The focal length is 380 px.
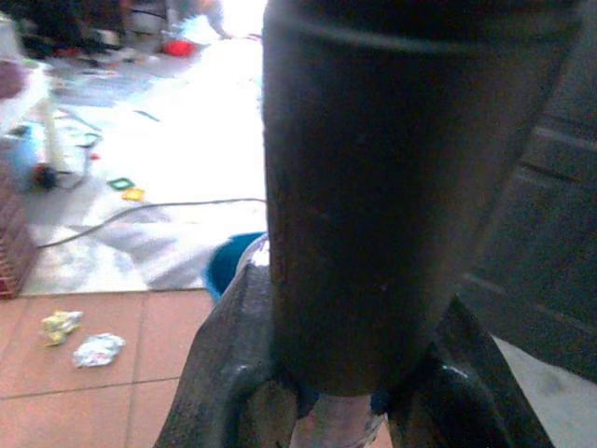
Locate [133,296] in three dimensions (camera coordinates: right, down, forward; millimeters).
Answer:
(-430, 200, 988)

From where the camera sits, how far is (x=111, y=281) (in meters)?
1.025

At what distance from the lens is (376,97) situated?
5.0cm

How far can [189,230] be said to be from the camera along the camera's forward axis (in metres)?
1.252

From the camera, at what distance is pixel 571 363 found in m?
0.947

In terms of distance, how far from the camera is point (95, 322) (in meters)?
0.909

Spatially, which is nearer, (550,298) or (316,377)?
(316,377)

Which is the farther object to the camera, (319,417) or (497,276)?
(497,276)

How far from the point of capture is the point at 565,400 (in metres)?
0.899

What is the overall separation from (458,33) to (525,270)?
1015 mm

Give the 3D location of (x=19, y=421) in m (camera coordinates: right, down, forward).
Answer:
(-0.537, 0.387, 0.731)

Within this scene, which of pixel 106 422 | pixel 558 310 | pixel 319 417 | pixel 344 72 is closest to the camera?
pixel 344 72

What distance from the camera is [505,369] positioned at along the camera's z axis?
0.208 ft

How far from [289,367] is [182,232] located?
48.42 inches

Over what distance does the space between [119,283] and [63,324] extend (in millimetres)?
168

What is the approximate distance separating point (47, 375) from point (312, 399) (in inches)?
37.38

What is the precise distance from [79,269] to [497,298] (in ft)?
3.666

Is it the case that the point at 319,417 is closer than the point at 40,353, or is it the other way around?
the point at 319,417

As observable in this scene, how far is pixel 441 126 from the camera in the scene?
0.166ft

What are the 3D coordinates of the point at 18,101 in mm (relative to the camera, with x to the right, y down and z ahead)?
(-719, -304, 970)

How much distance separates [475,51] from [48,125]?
59.25 inches

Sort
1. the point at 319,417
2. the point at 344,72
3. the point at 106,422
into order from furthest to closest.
the point at 106,422
the point at 319,417
the point at 344,72

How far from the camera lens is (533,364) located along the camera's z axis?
96.8cm
